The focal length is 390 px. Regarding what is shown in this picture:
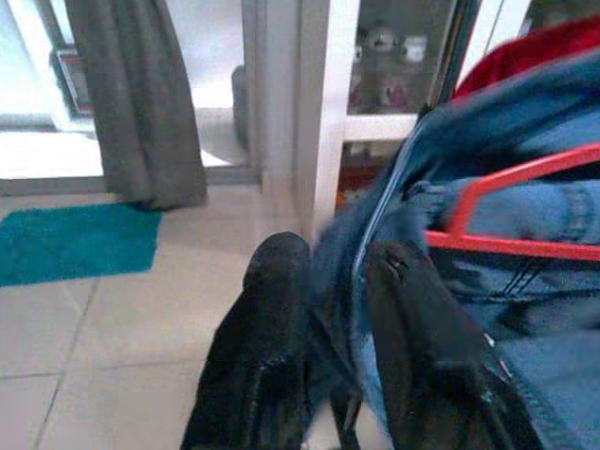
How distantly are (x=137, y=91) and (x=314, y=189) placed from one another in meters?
0.52

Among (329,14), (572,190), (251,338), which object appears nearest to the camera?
(251,338)

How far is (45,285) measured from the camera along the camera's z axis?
1.03 metres

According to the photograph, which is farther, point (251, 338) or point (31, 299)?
point (31, 299)

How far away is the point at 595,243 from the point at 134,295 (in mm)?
1066

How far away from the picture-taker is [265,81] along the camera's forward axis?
3.841 feet

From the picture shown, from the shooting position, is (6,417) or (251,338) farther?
(6,417)

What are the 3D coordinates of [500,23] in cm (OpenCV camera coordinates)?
(43.9, -44.0, 81.2)

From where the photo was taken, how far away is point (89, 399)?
0.85m

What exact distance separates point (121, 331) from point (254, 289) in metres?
1.01

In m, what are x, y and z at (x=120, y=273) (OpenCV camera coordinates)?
(-0.510, 0.138, 1.080)

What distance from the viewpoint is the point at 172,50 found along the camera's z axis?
96.0cm

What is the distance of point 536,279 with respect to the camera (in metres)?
0.15

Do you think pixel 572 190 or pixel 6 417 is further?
pixel 6 417

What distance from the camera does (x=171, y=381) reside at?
0.88m

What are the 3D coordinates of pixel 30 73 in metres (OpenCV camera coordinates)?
(-0.801, -0.451, 1.123)

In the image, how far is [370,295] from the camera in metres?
0.09

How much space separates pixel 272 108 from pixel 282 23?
0.832ft

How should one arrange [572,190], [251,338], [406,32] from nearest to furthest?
[251,338], [572,190], [406,32]

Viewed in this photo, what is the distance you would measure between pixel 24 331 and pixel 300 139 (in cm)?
87.3

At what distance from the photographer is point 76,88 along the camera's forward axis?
3.820ft

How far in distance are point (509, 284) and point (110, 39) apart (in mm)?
1030

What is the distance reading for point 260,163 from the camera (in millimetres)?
1355
